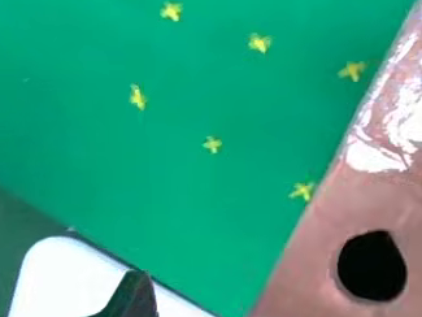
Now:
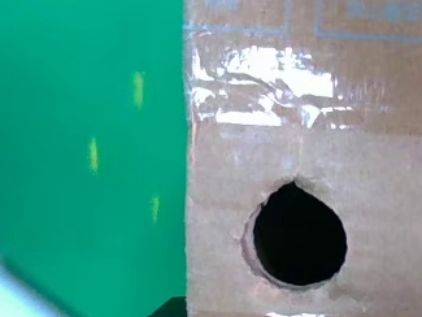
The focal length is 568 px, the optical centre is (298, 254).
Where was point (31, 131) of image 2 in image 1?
[55, 61]
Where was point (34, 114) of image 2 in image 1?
[55, 41]
